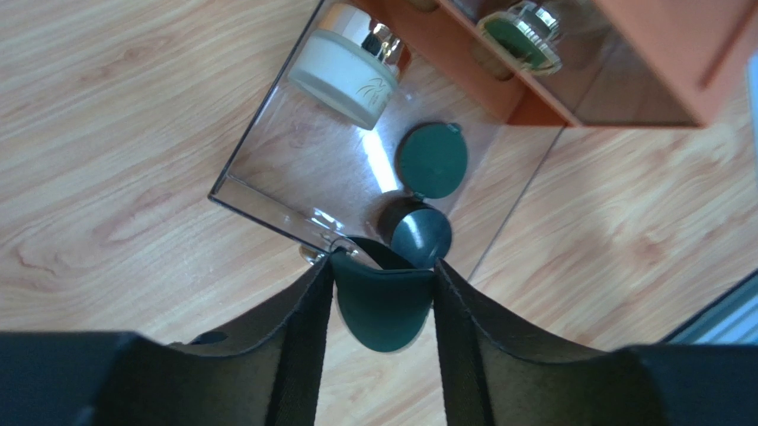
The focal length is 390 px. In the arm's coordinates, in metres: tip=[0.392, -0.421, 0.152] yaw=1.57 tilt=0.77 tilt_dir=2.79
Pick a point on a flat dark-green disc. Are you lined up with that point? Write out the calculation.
Flat dark-green disc: pixel (382, 311)
Spot straight below the gripper: (382, 265)
Error right in the image ≈ -0.003 m
Error up in the image ≈ -0.014 m
Image right, in the arm's axes = (cos(yaw), sin(yaw)) = (cos(1.57), sin(1.57)) = (0.001, 1.000)
Image up, in the arm's axes = (-sin(yaw), cos(yaw)) = (-1.000, 0.001)
Move = error right · image right + error up · image up = -0.003 · (0.001, 1.000) + (-0.014) · (-1.000, 0.001) = (0.014, -0.003) m
Goal = tip + move = (0.392, -0.421) + (0.014, -0.003) = (0.406, -0.424) m
Distance to move = √(0.014² + (-0.003)²) = 0.014 m
Lined up (within 0.02 m)? 0.014 < 0.02, so yes
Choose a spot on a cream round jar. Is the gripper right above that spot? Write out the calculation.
Cream round jar: pixel (342, 67)
Spot straight below the gripper: (382, 265)
Error right in the image ≈ -0.002 m
Error up in the image ≈ 0.087 m
Image right, in the arm's axes = (cos(yaw), sin(yaw)) = (cos(1.57), sin(1.57)) = (0.001, 1.000)
Image up, in the arm's axes = (-sin(yaw), cos(yaw)) = (-1.000, 0.001)
Move = error right · image right + error up · image up = -0.002 · (0.001, 1.000) + 0.087 · (-1.000, 0.001) = (-0.087, -0.002) m
Goal = tip + move = (0.392, -0.421) + (-0.087, -0.002) = (0.305, -0.423) m
Distance to move = √((-0.087)² + (-0.002)²) = 0.087 m
Lined up (within 0.02 m)? 0.087 ≥ 0.02, so no
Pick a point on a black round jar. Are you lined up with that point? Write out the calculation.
Black round jar: pixel (420, 232)
Spot straight below the gripper: (382, 265)
Error right in the image ≈ 0.056 m
Error up in the image ≈ -0.008 m, after correcting for the viewing angle (in raw pixels, the point is above the landing spot)
Image right, in the arm's axes = (cos(yaw), sin(yaw)) = (cos(1.57), sin(1.57)) = (0.001, 1.000)
Image up, in the arm's axes = (-sin(yaw), cos(yaw)) = (-1.000, 0.001)
Move = error right · image right + error up · image up = 0.056 · (0.001, 1.000) + (-0.008) · (-1.000, 0.001) = (0.008, 0.056) m
Goal = tip + move = (0.392, -0.421) + (0.008, 0.056) = (0.400, -0.365) m
Distance to move = √(0.008² + 0.056²) = 0.057 m
Lined up (within 0.02 m)? 0.057 ≥ 0.02, so no
